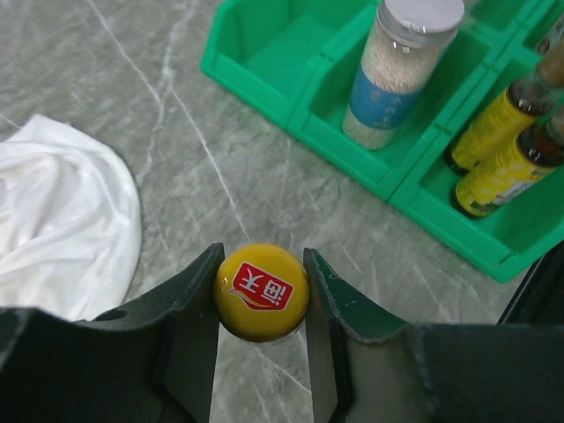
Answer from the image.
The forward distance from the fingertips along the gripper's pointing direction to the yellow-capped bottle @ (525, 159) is 11.1 cm.
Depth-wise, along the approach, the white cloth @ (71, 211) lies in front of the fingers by 12.3 cm.
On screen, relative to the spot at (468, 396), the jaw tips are higher.
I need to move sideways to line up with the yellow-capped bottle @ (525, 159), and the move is 18.4 cm right.
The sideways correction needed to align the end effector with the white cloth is 19.3 cm left.
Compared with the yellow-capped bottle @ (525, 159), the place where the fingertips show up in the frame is lower.
